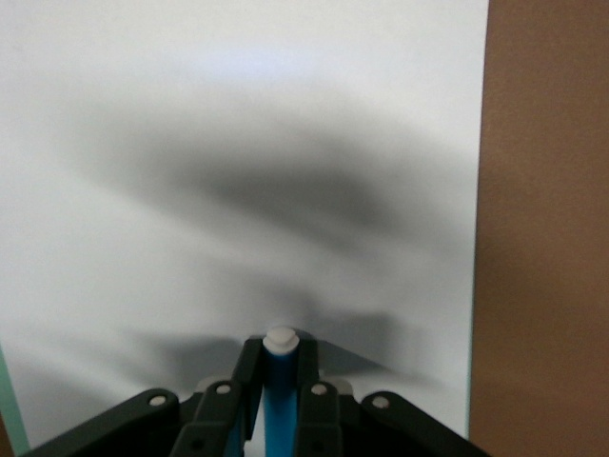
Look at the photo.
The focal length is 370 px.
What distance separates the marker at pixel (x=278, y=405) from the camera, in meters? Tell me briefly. Close to 0.151 metres.
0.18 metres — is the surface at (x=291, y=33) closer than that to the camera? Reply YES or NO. YES
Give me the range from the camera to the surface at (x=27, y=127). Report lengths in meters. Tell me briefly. 0.141 metres or so.
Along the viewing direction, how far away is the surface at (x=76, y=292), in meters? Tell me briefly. Approximately 0.158 metres.
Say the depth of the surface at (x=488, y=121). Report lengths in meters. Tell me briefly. Maybe 0.136 metres.
